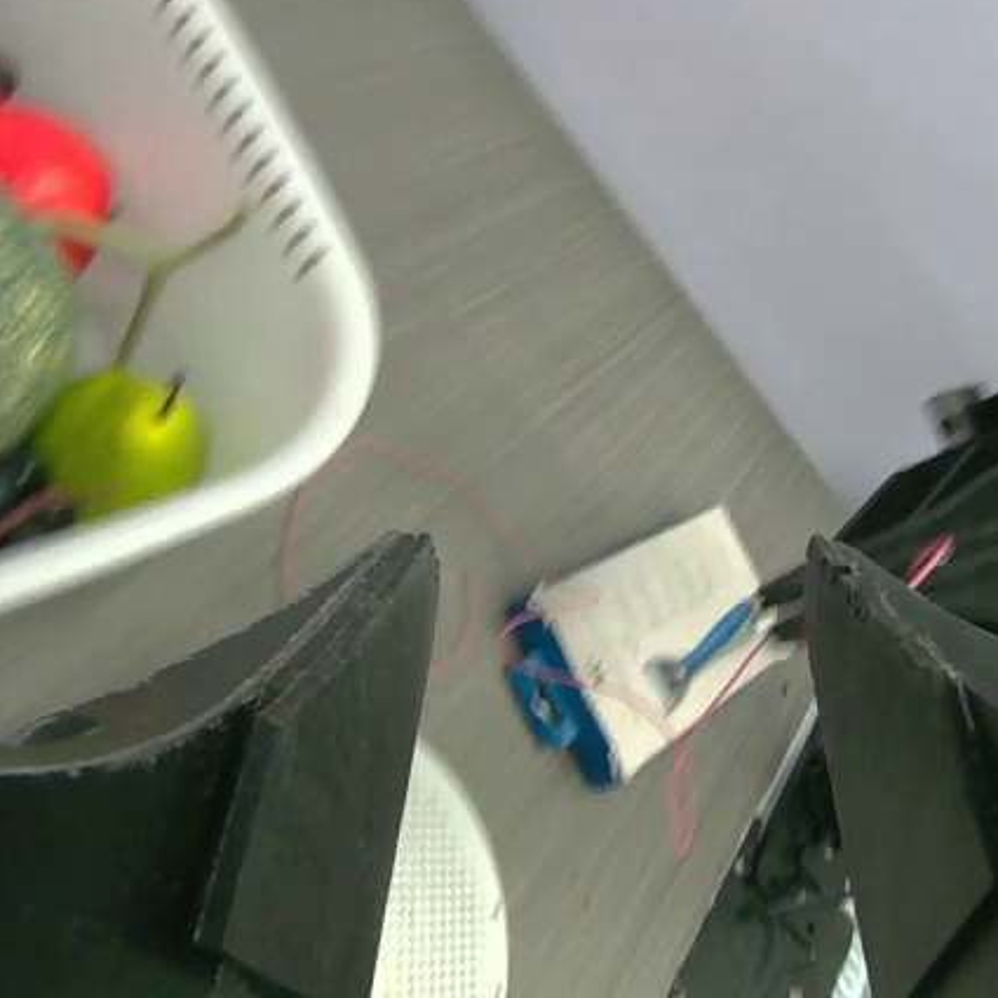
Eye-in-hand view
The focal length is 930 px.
[request] If the small green fruit at <123, 440> stays put, which way does the white perforated spool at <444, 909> go to reach it, right or left?
[reply] left
[request] With respect to the picture, does the white perforated spool head down or up to reach the small green fruit at <123, 440>?
[reply] up
